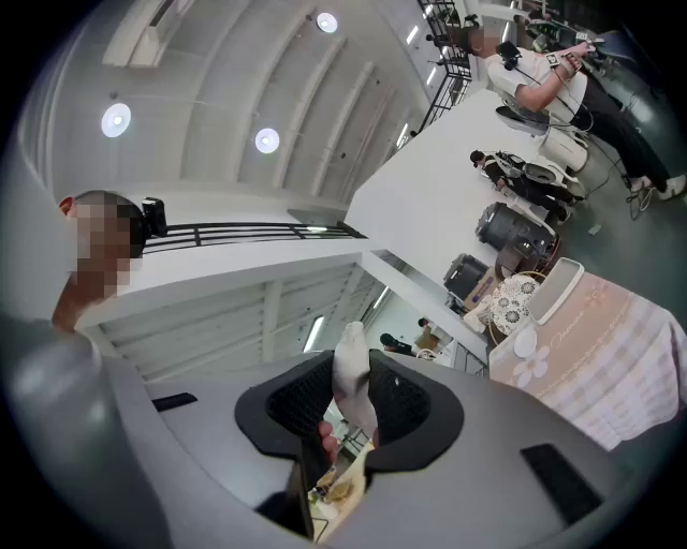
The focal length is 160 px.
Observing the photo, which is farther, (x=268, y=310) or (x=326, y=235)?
(x=326, y=235)

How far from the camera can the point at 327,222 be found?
4684 millimetres

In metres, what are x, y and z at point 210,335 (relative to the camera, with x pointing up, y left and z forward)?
(-0.721, 1.571, 1.473)

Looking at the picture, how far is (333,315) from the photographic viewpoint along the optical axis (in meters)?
3.665

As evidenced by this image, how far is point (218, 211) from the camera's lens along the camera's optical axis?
229.5 cm

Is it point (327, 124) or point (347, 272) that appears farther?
point (327, 124)

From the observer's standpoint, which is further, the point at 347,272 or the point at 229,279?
the point at 347,272

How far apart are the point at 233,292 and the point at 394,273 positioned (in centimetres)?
200.7

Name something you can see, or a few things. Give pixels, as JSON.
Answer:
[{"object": "plate", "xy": [524, 344]}]

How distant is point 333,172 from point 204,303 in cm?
563.2

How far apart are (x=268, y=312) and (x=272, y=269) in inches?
29.63

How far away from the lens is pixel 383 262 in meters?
2.391

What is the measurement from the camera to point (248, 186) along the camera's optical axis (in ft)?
11.437

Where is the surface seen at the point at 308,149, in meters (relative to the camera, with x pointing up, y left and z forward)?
(3.769, 1.186, 4.190)

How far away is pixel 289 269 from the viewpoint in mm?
1508

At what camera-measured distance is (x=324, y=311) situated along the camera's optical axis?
323.8 cm

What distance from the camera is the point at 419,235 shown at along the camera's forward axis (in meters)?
2.678

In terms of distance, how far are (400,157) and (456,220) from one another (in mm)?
1577
